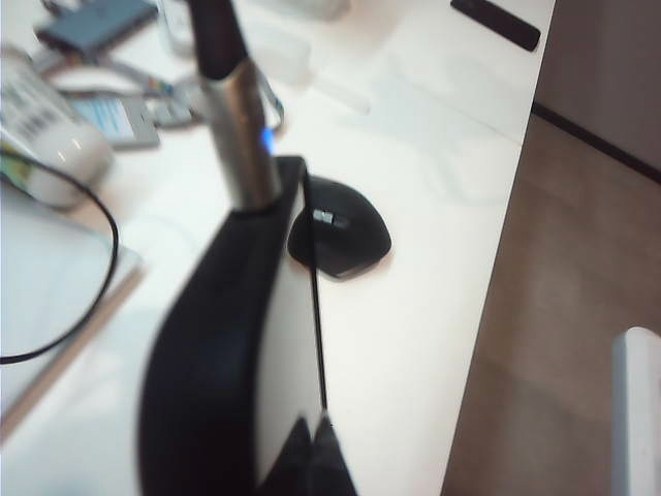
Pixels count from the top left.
Between point (514, 411) and the phone @ (497, 23), what's closest to the camera?

The phone @ (497, 23)

Is the camera more than 20 cm away from point (422, 216)? Reply YES or NO.

YES

Of point (559, 197) and point (624, 436), which lies nearer to the camera?

Point (624, 436)

Depth of point (431, 196) from the viewer? No need to be exact.

~51 cm

